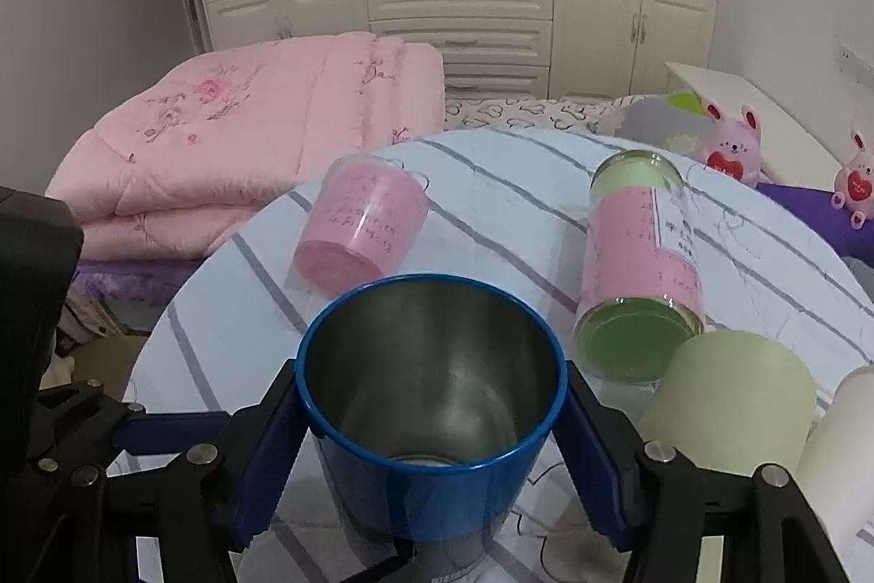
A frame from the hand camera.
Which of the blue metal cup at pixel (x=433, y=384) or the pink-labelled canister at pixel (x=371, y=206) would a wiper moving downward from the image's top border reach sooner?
the pink-labelled canister

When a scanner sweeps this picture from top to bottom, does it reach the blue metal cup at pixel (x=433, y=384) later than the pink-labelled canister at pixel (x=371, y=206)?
yes

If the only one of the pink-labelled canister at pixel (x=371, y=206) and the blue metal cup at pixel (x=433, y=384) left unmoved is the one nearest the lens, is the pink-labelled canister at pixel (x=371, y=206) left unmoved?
no

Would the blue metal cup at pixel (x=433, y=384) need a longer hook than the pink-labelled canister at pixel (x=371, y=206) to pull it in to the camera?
no

